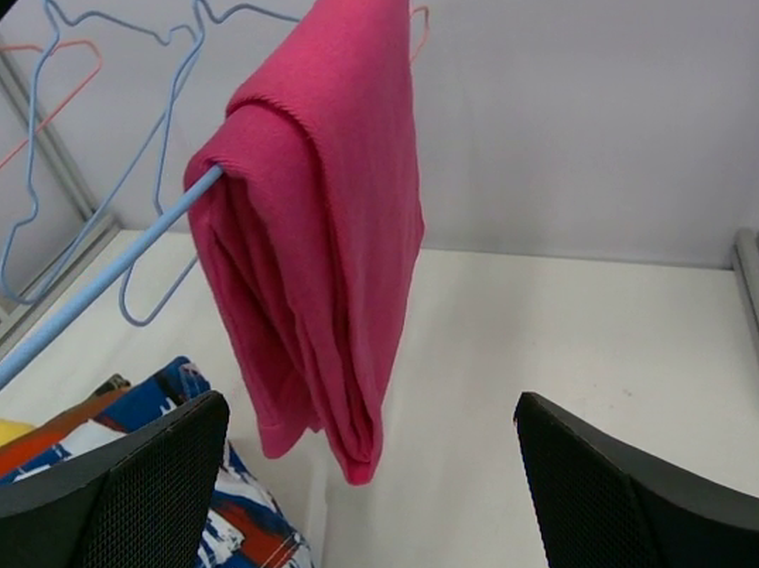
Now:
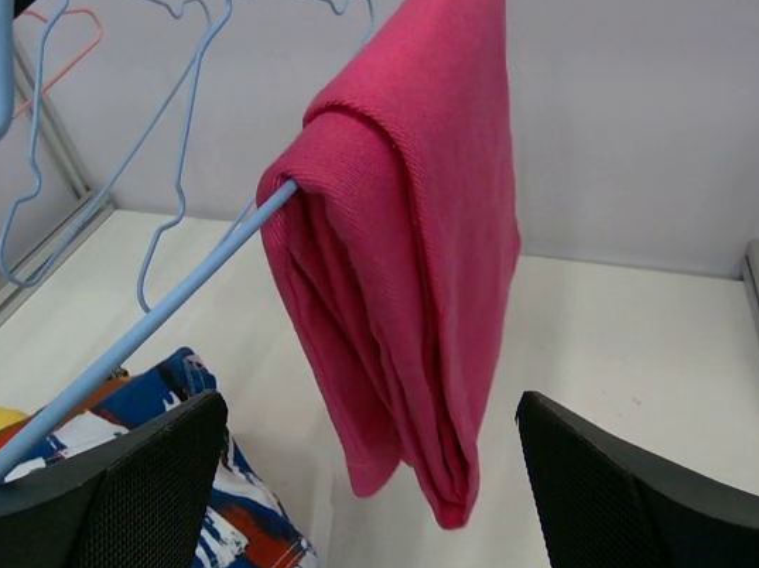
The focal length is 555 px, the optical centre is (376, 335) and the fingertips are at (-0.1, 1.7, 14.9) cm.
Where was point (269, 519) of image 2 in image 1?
[263, 515]
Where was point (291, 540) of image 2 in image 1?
[285, 535]
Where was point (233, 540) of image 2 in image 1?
[230, 536]
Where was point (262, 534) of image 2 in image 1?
[257, 530]
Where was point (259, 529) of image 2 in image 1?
[254, 525]
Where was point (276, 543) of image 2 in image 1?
[270, 538]
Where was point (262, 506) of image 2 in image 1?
[256, 504]
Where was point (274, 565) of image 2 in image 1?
[269, 559]
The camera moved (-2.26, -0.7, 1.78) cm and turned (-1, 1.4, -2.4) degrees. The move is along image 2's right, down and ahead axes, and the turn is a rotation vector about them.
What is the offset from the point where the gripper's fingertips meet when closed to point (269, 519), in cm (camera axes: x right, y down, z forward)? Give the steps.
Match in image 1: (263, 515)
Lens distortion: small
With the camera's turn undone = (263, 515) rotated by (1, -1.4, 2.4) degrees = (242, 500)
Disparity in x = 242 − 269 = -27 px
Pixels from centre = 242 − 376 = -134 px
Depth = (focal length × move right − pixels from centre × move ahead) ÷ disparity = (555 × (-2.26) − (-134) × 1.78) ÷ (-27) = (-1254.3 − (-238.52)) ÷ (-27) = -1015.78 ÷ (-27) = 37.6 cm
Right of the camera = (x − centre x) × depth ÷ focal length = (269 − 376) × 37.6 ÷ 555 = -7.2 cm
Down from the camera = (y − centre y) × depth ÷ focal length = (519 − 335) × 37.6 ÷ 555 = 12.5 cm
Offset = (right, down, depth) − fingertips = (-7.2, 12.5, 37.6) − (-0.1, 1.7, 14.9) = (-7.1, 10.8, 22.7) cm
Between the fingers? no
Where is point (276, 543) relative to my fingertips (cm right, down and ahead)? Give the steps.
Match in image 1: (270, 538)
Lens distortion: small
With the camera's turn undone = (270, 538) rotated by (1, -1.4, 2.4) degrees = (248, 523)
Disparity in x = 248 − 276 = -28 px
Pixels from centre = 248 − 376 = -128 px
Depth = (focal length × move right − pixels from centre × move ahead) ÷ disparity = (555 × (-2.26) − (-128) × 1.78) ÷ (-28) = (-1254.3 − (-227.84)) ÷ (-28) = -1026.46 ÷ (-28) = 36.7 cm
Right of the camera = (x − centre x) × depth ÷ focal length = (276 − 376) × 36.7 ÷ 555 = -6.6 cm
Down from the camera = (y − centre y) × depth ÷ focal length = (543 − 335) × 36.7 ÷ 555 = 13.8 cm
Offset = (right, down, depth) − fingertips = (-6.6, 13.8, 36.7) − (-0.1, 1.7, 14.9) = (-6.5, 12.1, 21.8) cm
Between the fingers? no
